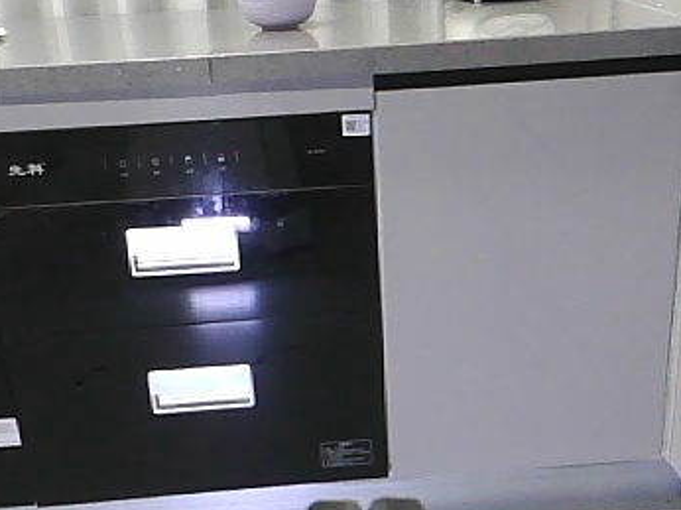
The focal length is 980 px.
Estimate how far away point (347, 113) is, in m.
1.40
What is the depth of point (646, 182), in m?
1.46
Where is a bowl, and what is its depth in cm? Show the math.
Position in the image: (274, 4)
Edge pixels: (241, 7), (313, 7)
Apparent span = 313 - 241 = 72 px
Real span: about 11.3 cm
Depth = focal length * real span / apparent span = 980 * 11.3 / 72 = 153.8 cm
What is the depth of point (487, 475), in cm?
166.8
